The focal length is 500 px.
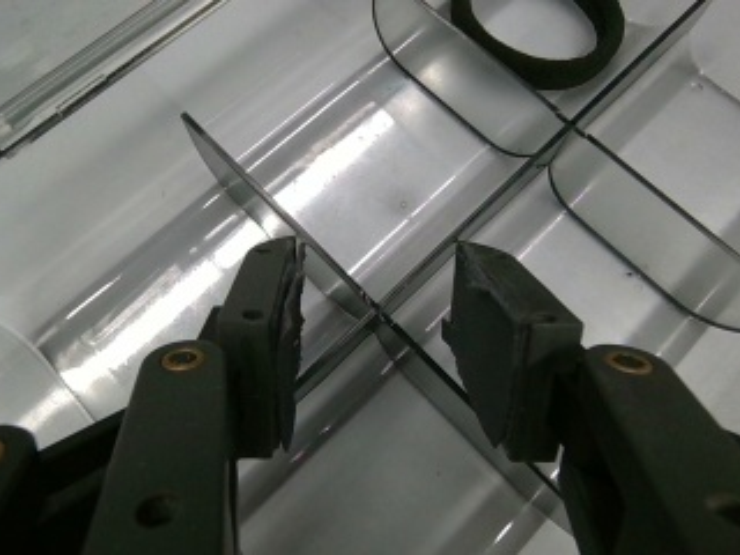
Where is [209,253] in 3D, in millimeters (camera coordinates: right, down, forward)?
(-40, -6, 122)

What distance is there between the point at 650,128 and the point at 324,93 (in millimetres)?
90

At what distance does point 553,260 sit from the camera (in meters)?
0.127

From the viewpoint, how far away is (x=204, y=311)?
0.118m

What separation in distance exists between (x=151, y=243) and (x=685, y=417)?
114 mm

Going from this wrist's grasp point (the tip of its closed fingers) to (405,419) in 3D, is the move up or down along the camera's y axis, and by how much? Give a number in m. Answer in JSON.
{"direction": "down", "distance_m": 0.030}

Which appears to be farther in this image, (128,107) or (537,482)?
(128,107)

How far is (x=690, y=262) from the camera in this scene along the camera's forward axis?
0.421ft

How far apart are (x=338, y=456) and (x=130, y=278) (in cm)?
6.5

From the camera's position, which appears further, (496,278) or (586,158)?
(586,158)

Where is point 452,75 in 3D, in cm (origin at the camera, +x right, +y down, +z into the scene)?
(2.3, -5.7, 14.1)

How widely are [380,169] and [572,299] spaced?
5.8 centimetres

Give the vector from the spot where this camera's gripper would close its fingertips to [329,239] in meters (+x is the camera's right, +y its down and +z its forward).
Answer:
(-0.014, -0.011, 0.013)

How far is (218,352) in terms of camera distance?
0.196 feet

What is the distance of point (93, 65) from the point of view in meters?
0.137

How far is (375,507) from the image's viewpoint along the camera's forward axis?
10.8 cm

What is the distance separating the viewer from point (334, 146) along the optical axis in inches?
5.22

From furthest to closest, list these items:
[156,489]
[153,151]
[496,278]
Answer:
[153,151] → [496,278] → [156,489]

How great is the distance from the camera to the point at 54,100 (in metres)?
0.132

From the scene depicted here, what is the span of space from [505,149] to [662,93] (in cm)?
5.0

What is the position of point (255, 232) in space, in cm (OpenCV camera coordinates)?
(-2.9, -1.1, 12.5)

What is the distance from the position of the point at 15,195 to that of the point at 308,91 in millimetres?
82

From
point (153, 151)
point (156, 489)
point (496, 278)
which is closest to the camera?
point (156, 489)

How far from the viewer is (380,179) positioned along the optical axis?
0.428 feet

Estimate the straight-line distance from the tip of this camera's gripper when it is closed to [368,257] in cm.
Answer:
1.5

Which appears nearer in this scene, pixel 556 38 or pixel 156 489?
pixel 156 489

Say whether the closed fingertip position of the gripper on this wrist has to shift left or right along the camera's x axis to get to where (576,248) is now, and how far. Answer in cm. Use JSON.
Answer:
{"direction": "right", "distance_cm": 4.8}
